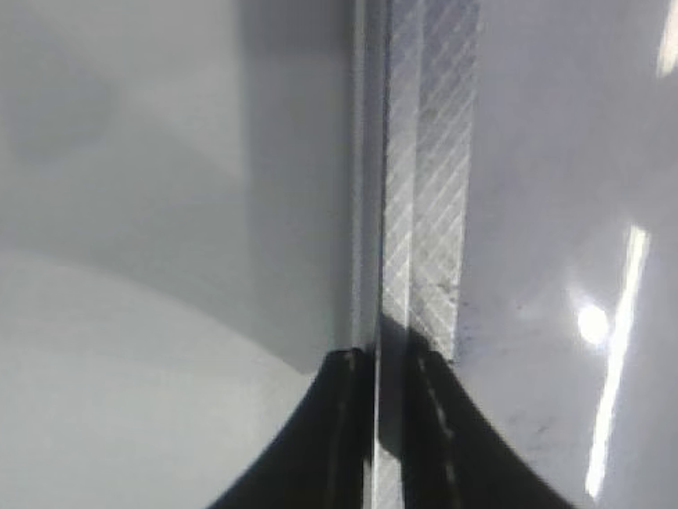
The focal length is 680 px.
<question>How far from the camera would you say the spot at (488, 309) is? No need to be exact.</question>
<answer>12 centimetres</answer>
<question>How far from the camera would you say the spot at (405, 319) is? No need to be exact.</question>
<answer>11 centimetres</answer>
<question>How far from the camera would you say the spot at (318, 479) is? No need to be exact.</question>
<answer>8 centimetres</answer>
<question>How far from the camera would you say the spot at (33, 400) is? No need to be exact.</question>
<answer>11 centimetres</answer>
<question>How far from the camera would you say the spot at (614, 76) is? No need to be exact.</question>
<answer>11 centimetres</answer>
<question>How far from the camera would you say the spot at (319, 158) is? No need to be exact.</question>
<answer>11 centimetres</answer>
